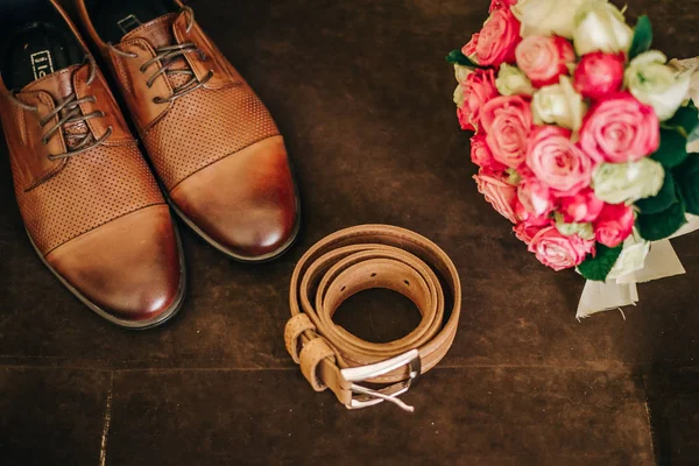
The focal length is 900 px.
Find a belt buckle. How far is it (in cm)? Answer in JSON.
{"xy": [387, 392], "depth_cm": 58.4}
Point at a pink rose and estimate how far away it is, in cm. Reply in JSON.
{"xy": [620, 129], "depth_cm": 46.1}
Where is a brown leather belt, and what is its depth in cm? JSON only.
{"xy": [354, 276], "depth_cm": 61.7}
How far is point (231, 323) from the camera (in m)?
0.629
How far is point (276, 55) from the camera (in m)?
0.731
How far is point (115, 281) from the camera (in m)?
0.599
